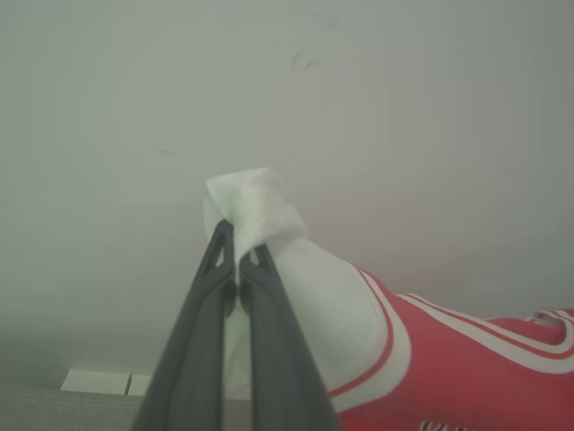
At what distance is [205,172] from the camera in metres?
0.268

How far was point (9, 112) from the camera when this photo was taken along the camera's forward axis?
22.1 cm

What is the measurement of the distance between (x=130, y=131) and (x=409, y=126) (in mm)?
250

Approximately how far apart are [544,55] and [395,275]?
9.65 inches

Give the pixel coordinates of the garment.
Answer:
[466,372]

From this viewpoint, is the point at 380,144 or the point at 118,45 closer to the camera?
the point at 118,45

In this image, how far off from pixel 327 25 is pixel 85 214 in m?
0.282

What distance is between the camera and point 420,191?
0.998 ft

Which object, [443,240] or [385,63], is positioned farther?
[443,240]

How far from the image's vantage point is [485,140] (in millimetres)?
289

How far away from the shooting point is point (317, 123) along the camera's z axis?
0.857 feet

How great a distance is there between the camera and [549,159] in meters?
0.307

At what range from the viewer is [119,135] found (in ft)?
0.799

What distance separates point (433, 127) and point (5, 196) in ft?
1.371

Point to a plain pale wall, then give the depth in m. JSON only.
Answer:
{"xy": [49, 120], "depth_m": 0.229}

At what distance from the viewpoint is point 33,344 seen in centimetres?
35.1

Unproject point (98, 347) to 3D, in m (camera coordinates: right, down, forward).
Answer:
(-0.250, 0.177, 0.362)

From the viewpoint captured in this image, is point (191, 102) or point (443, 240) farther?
point (443, 240)

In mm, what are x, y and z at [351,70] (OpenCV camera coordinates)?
(53, -120, 246)
